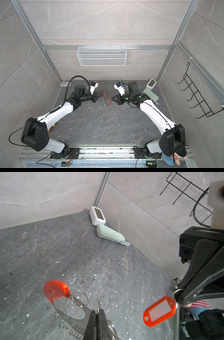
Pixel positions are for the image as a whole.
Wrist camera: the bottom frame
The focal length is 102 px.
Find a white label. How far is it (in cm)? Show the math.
Position in the image: (160, 313)
Edges: (150, 316), (169, 304)
Apparent span = √((169 − 150)² + (316 − 304)²) = 22 px
True span ≈ 2.5 cm
Distance from the camera = focal length × true span / apparent span = 102 × 2.5 / 22 = 11.6 cm
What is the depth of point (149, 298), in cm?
45.1
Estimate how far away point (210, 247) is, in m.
0.119
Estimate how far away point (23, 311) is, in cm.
25.6
